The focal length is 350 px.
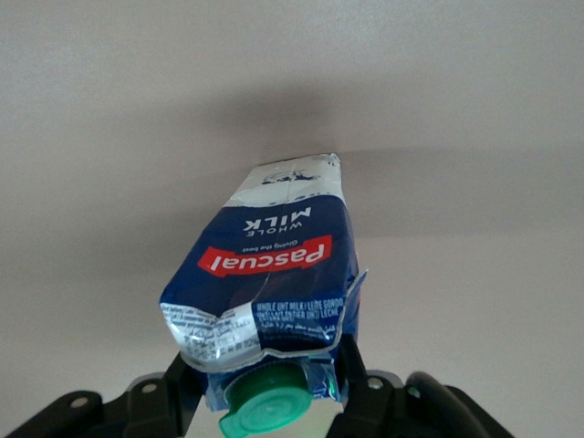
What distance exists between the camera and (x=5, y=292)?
39.6cm

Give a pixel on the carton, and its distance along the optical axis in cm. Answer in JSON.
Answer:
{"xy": [274, 275], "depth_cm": 13.1}

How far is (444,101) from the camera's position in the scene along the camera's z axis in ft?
0.884

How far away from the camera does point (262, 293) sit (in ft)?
0.398

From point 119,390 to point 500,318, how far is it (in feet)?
1.515

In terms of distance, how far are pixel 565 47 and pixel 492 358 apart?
0.300m

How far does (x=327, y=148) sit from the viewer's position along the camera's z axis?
0.962 feet

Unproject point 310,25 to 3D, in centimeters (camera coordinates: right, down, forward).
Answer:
(1.2, -14.2, 25.5)

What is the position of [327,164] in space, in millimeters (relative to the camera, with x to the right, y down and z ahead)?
(24, -40, 254)

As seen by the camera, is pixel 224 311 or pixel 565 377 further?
pixel 565 377

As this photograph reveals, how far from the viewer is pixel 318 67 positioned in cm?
26.7

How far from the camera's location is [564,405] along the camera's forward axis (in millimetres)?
396

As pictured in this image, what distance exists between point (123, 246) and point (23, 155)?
0.120 meters

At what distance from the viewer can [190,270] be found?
139 mm

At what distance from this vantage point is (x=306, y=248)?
14.5cm

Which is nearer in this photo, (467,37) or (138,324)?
(467,37)

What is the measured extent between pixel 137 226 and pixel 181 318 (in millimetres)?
251

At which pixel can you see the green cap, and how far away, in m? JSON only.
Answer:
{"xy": [269, 405], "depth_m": 0.123}
